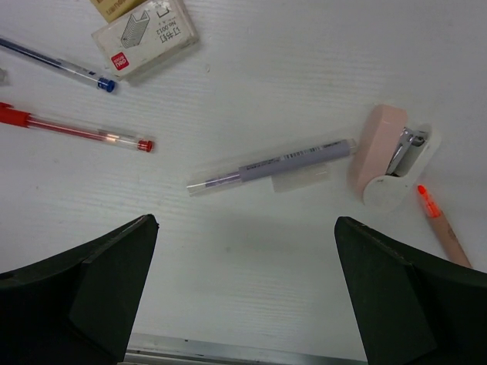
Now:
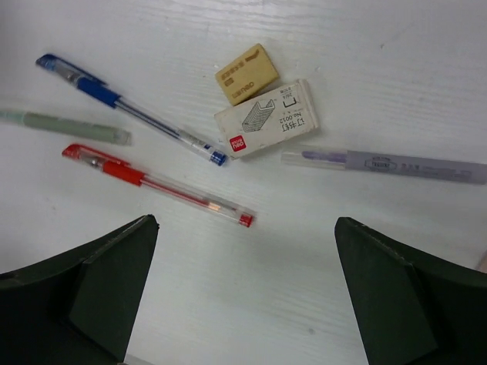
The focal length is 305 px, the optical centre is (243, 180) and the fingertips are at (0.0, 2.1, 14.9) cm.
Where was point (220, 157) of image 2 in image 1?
[107, 82]
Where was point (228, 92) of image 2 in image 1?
[102, 8]
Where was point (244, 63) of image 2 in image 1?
out of view
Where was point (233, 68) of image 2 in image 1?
out of view
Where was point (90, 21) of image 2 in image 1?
out of view
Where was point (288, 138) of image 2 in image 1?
[168, 49]
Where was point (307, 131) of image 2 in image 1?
[185, 39]
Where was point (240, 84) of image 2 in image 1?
out of view
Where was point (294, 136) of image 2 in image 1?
[174, 46]
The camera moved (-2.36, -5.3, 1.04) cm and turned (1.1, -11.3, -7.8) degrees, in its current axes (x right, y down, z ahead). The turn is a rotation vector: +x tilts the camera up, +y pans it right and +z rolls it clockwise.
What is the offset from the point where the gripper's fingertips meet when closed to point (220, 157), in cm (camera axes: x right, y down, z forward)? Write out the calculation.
Same point in image 1: (107, 82)
Lens distortion: small
Corrected for the turn = (107, 82) rotated by (-1.1, 11.3, 7.8) degrees = (187, 82)
Shift in y = 82 - 157 = -75 px
Pixels from centre = 82 - 180 = -98 px
Depth = (focal length * move down - pixels from centre * move ahead) / shift = (305 * (-5.3) - (-98) * 1.04) / (-75) = (-1616.5 - (-101.92)) / (-75) = -1514.58 / (-75) = 20.2 cm
Right of the camera = (x - centre x) * depth / focal length = (220 - 243) * 20.2 / 305 = -1.5 cm
Down from the camera = (y - centre y) * depth / focal length = (157 - 180) * 20.2 / 305 = -1.5 cm
Offset = (right, down, depth) - fingertips = (-1.5, -1.5, 20.2) - (0.0, 2.1, 14.9) = (-1.5, -3.6, 5.3) cm
Between the fingers? no
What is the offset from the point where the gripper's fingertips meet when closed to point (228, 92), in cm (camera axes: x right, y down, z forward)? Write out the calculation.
Same point in image 1: (102, 8)
Lens distortion: small
Corrected for the turn = (102, 8) rotated by (-1.1, 11.3, 7.8) degrees = (192, 13)
Shift in y = 13 - 92 = -79 px
Pixels from centre = 13 - 180 = -167 px
Depth = (focal length * move down - pixels from centre * move ahead) / shift = (305 * (-5.3) - (-167) * 1.04) / (-79) = (-1616.5 - (-173.68)) / (-79) = -1442.82 / (-79) = 18.3 cm
Right of the camera = (x - centre x) * depth / focal length = (228 - 243) * 18.3 / 305 = -0.9 cm
Down from the camera = (y - centre y) * depth / focal length = (92 - 180) * 18.3 / 305 = -5.3 cm
Offset = (right, down, depth) - fingertips = (-0.9, -5.3, 18.3) - (0.0, 2.1, 14.9) = (-0.9, -7.4, 3.4) cm
Between the fingers? no
